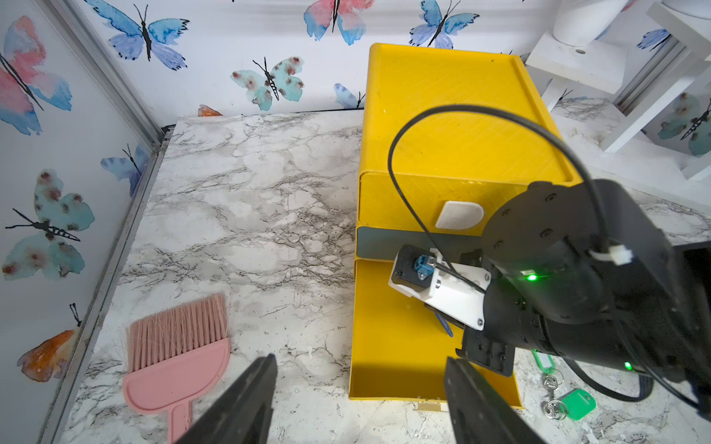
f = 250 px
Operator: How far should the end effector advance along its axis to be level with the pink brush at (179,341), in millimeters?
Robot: About 166 millimetres, forward only.
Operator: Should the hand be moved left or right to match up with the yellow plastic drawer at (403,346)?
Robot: From what I can see, right.
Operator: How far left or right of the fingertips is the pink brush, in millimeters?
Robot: From here, 237 millimetres to the left.
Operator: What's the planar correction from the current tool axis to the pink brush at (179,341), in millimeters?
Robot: The alignment correction needed for the pink brush at (179,341) in gripper coordinates is 237 millimetres to the left and 186 millimetres down.
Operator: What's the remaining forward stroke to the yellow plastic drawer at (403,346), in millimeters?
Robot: Around 170 millimetres to go.
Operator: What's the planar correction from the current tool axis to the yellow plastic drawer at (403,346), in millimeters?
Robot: The gripper should go 61 millimetres to the right and 200 millimetres down.
